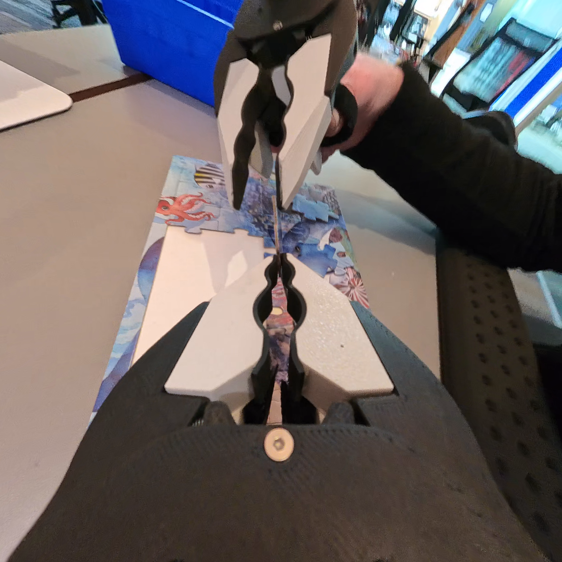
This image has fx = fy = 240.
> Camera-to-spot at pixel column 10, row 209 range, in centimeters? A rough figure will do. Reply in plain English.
Looks like 19 centimetres.
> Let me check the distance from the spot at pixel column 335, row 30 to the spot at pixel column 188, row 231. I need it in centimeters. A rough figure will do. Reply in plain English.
Roughly 18 centimetres.
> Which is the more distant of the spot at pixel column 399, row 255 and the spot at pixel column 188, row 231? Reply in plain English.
The spot at pixel column 399, row 255, by depth.
